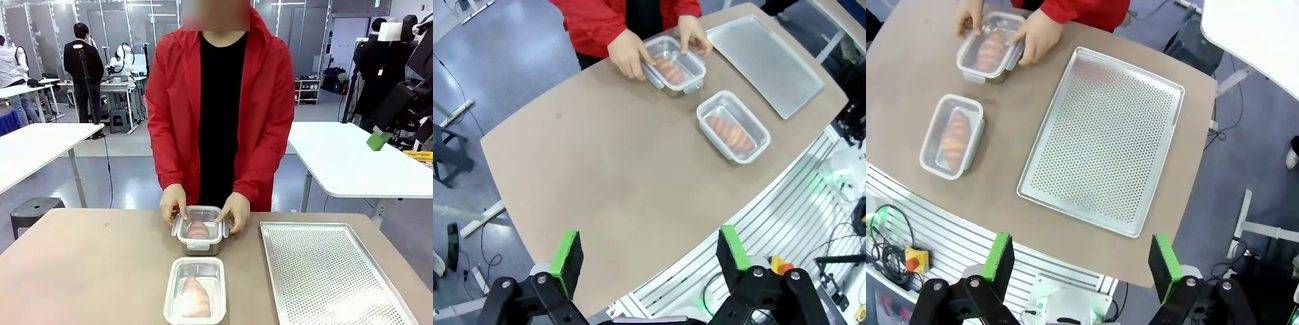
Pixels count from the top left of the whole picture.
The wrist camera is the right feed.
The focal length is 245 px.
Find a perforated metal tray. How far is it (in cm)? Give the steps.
Pixel: (1107, 139)
Edge pixels: (1044, 119), (1163, 163)
Size in pixels = √((1163 − 1044)² + (163 − 119)²) = 127 px
True size ≈ 30.9 cm
Depth = focal length × true size ÷ size in pixels = 245 × 30.9 ÷ 127 = 59.6 cm
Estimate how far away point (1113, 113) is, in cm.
58.7
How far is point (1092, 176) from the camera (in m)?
0.574
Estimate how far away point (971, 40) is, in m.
0.534
